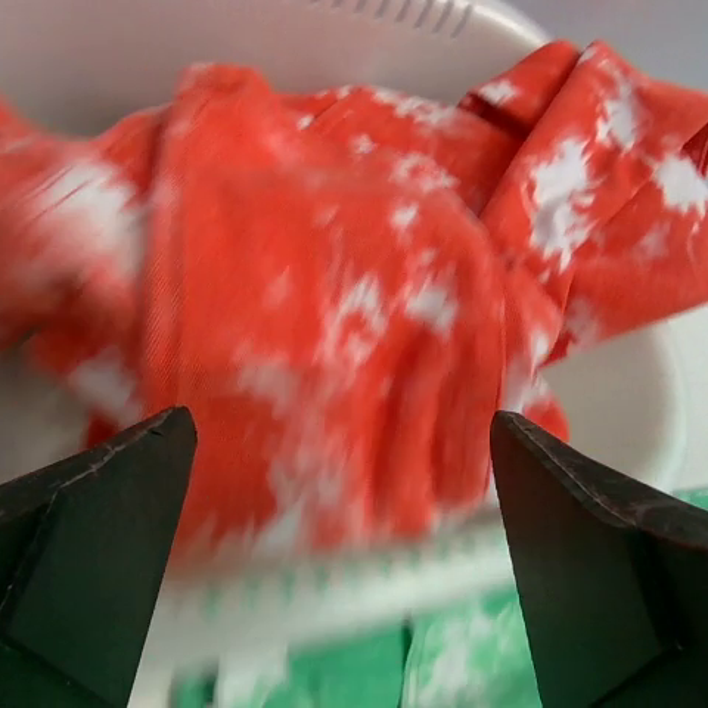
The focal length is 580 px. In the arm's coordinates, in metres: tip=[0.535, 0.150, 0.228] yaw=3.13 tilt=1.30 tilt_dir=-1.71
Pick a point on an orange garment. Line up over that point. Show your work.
Orange garment: pixel (347, 272)
Going straight down, the gripper lands at: (280, 464)
Gap right in the picture: about 0.017 m
Gap up in the picture: about 0.071 m
Picture right, in the arm's axes = (cos(yaw), sin(yaw)) = (cos(3.13), sin(3.13)) = (-1.000, 0.012)
Picture up, in the arm's axes = (-sin(yaw), cos(yaw)) = (-0.012, -1.000)
Move = gap right * picture right + gap up * picture up = 0.017 * (-1.000, 0.012) + 0.071 * (-0.012, -1.000) = (-0.018, -0.071) m
Goal = tip + move = (0.535, 0.150) + (-0.018, -0.071) = (0.517, 0.079) m
Length of the move = sqrt((-0.018)^2 + (-0.071)^2) = 0.073 m
Lined up already (within 0.02 m)? 0.073 >= 0.02, so no
